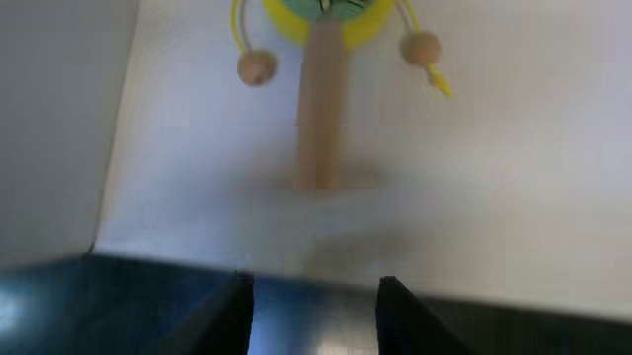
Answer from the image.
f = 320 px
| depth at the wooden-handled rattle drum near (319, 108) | 11.4 cm |
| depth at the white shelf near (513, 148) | 12.4 cm |
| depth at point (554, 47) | 12.8 cm |
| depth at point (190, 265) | 11.8 cm |
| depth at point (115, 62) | 11.5 cm |
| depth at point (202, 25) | 12.7 cm |
